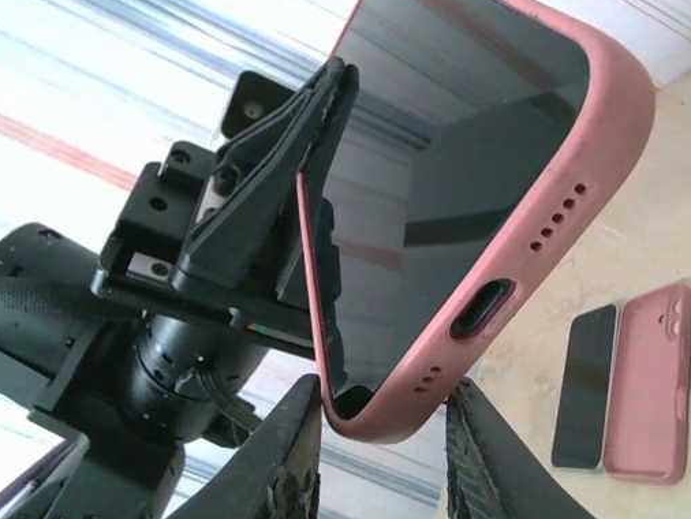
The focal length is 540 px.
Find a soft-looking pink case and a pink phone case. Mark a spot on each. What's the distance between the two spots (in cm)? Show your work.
Soft-looking pink case: at (587, 170), depth ≈ 6.2 cm
Pink phone case: at (646, 422), depth ≈ 39.9 cm
Difference across the image ≈ 23.3 cm
Depth difference = 39.9 − 6.2 = 33.7 cm
Total distance = √(difference across the image² + depth difference²) = √(23.3² + 33.7²) = 41.0 cm
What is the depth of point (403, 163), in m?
0.104
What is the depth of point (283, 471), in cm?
7.0
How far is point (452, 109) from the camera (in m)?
0.092
